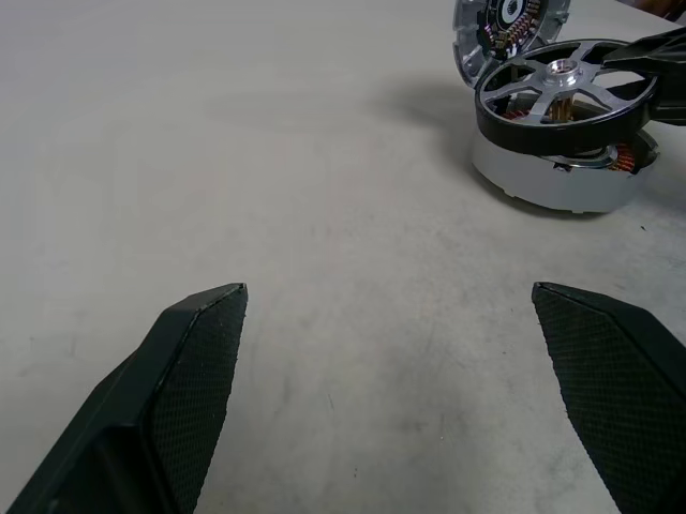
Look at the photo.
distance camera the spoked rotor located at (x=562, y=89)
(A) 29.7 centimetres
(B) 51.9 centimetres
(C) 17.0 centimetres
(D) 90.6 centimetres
C
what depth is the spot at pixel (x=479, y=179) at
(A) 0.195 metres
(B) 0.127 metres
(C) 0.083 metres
A
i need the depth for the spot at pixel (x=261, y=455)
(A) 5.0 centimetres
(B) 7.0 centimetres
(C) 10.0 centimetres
C
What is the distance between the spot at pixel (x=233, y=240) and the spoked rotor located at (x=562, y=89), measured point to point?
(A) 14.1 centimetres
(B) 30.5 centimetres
A
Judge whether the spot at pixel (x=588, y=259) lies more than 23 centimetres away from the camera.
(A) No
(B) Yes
A
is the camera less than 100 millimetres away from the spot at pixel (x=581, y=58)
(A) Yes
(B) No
B
